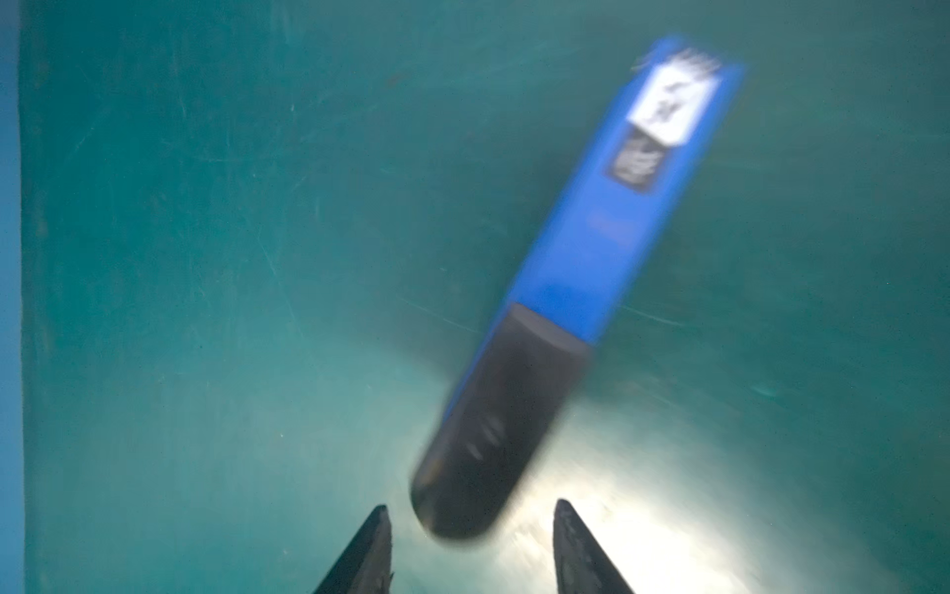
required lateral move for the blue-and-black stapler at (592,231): right
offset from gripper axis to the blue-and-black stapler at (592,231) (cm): right: 3.7, then up: 6.5
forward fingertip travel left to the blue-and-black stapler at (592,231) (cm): 3.4
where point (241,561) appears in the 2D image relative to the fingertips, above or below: below
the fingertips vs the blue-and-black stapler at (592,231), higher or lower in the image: lower
